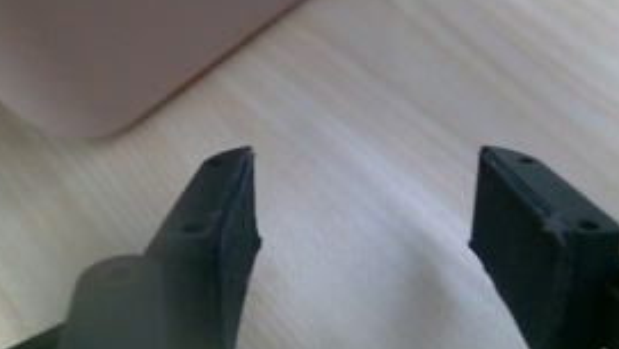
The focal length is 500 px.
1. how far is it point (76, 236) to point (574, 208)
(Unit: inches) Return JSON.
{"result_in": 5.0}
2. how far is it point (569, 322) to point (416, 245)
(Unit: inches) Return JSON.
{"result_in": 2.7}
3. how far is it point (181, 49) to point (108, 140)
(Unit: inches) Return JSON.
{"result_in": 1.5}
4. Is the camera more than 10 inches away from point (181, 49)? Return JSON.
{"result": false}
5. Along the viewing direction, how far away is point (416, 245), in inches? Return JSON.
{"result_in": 5.5}
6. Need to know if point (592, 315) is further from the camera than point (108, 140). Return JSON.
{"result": false}
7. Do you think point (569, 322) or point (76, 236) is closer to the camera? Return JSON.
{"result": "point (569, 322)"}
